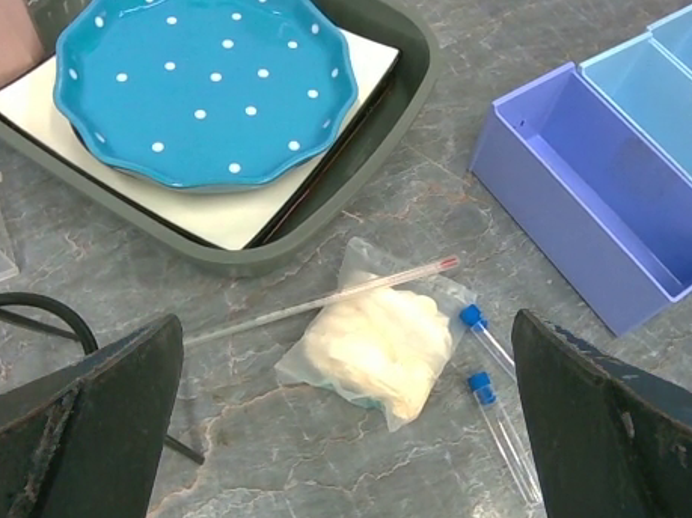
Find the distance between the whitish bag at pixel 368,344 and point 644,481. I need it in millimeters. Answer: 272 mm or so.
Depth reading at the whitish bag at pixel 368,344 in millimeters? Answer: Around 353 mm.
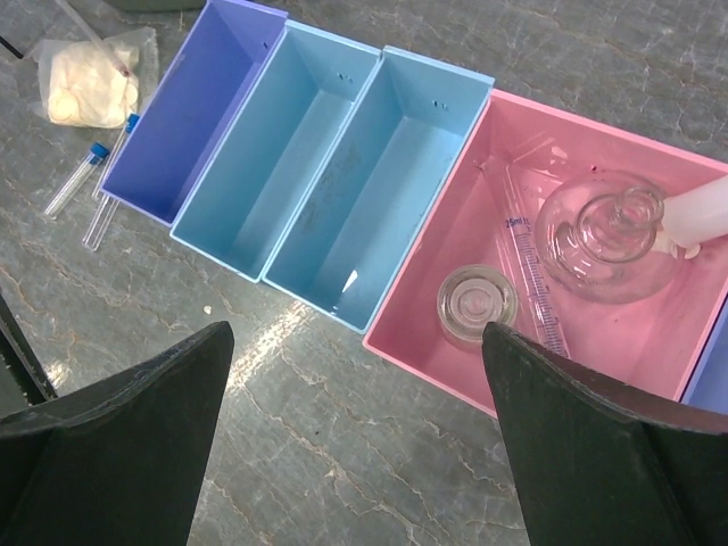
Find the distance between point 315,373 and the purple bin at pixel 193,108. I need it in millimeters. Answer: 231 mm or so.
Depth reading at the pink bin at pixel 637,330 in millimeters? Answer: Around 277 mm.
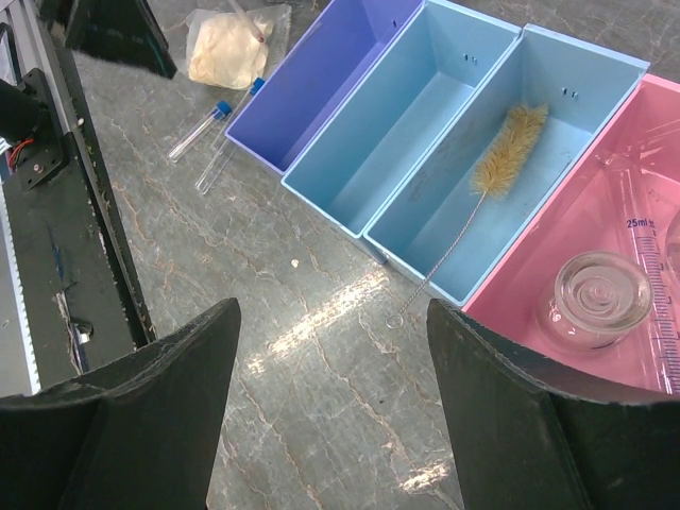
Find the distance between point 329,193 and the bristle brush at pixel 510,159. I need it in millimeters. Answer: 137 mm or so.
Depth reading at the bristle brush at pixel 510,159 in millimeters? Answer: Around 270 mm.
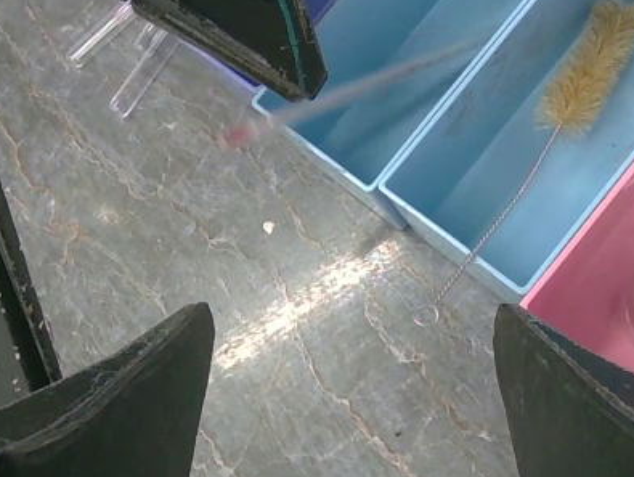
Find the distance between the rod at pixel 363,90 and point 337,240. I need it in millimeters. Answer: 84 mm or so.
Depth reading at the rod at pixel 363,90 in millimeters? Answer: Around 345 mm.
